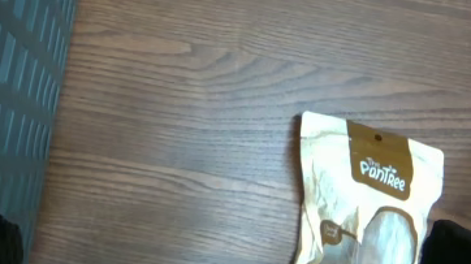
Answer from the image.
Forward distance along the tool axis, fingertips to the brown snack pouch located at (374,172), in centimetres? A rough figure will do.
23cm
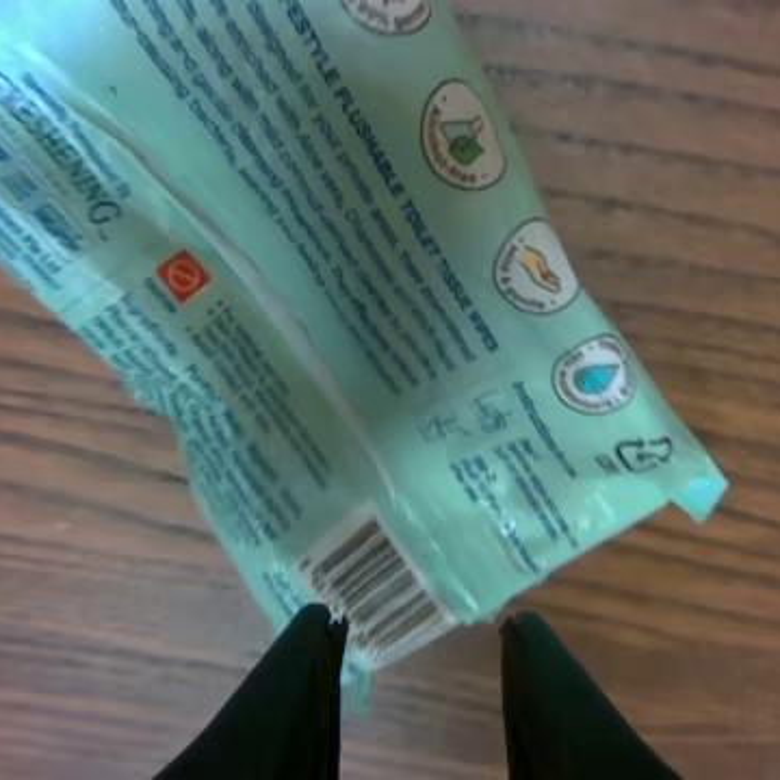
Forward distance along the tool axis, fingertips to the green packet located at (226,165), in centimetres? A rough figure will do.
3cm
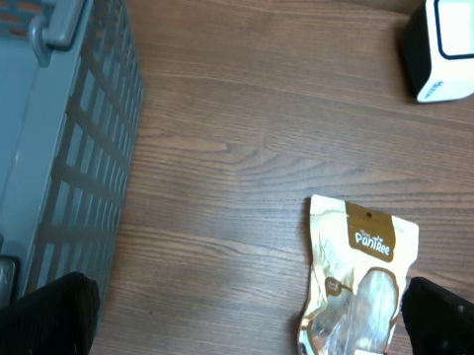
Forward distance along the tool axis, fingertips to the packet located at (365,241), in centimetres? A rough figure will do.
23cm
